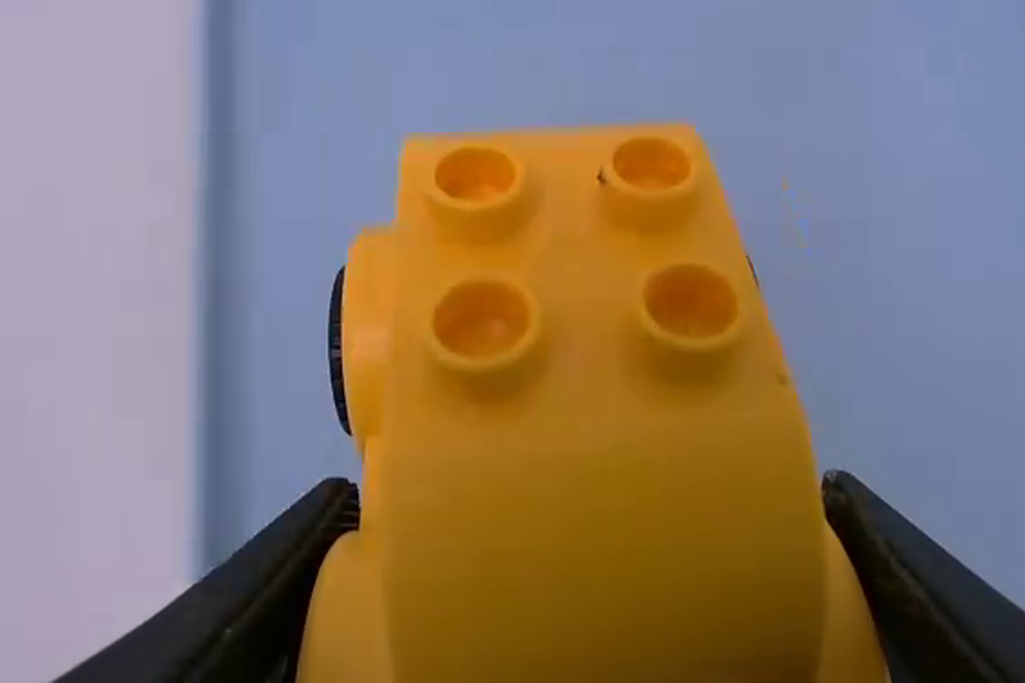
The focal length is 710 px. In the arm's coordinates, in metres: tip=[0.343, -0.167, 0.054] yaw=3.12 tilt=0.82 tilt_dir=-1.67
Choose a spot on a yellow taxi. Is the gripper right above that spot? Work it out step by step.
Yellow taxi: at (600, 484)
Going straight down, the gripper lands at: (586, 517)
Error right in the image: about -0.001 m
Error up in the image: about 0.003 m
Image right, in the arm's axes = (cos(yaw), sin(yaw)) = (cos(3.12), sin(3.12)) = (-1.000, 0.022)
Image up, in the arm's axes = (-sin(yaw), cos(yaw)) = (-0.022, -1.000)
Move = error right * image right + error up * image up = -0.001 * (-1.000, 0.022) + 0.003 * (-0.022, -1.000) = (0.001, -0.003) m
New position = tip + move = (0.343, -0.167) + (0.001, -0.003) = (0.344, -0.170) m
Distance to move = sqrt(0.001^2 + (-0.003)^2) = 0.003 m
Lined up (within 0.02 m)? 0.003 < 0.02, so yes
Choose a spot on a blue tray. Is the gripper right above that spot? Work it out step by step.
Blue tray: at (904, 138)
Going straight down, the gripper lands at: (586, 517)
Error right in the image: about 0.110 m
Error up in the image: about 0.114 m
Image right, in the arm's axes = (cos(yaw), sin(yaw)) = (cos(3.12), sin(3.12)) = (-1.000, 0.022)
Image up, in the arm's axes = (-sin(yaw), cos(yaw)) = (-0.022, -1.000)
Move = error right * image right + error up * image up = 0.110 * (-1.000, 0.022) + 0.114 * (-0.022, -1.000) = (-0.113, -0.112) m
New position = tip + move = (0.343, -0.167) + (-0.113, -0.112) = (0.230, -0.279) m
Distance to move = sqrt((-0.113)^2 + (-0.112)^2) = 0.159 m
Lined up (within 0.02 m)? 0.159 >= 0.02, so no
